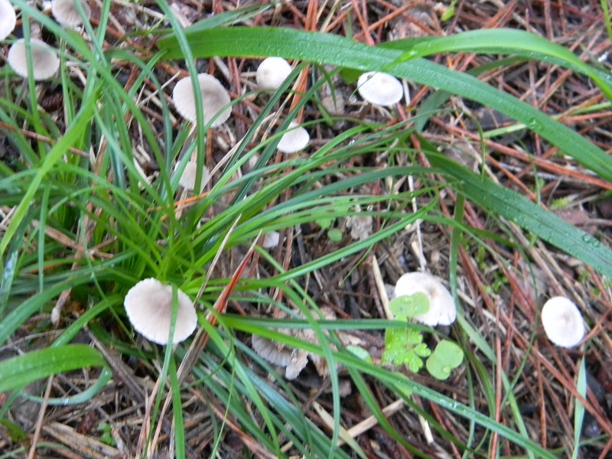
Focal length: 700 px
The direct distance between the mushroom cap near (159, 311) and the small green plant near (414, 343) works out to 8.5 cm.
The direct distance between the green clover leaf near (444, 359) and the clover leaf near (405, 348) works out to 1.8 cm.
The direct distance between the spot at pixel (96, 232) and the spot at pixel (144, 155) works out to 4.5 cm.
The direct distance between the spot at pixel (427, 249) and the spot at pixel (348, 232) works out to 3.4 cm.
Seen from the camera, the green clover leaf near (444, 359) lies at a depth of 24.2 cm.
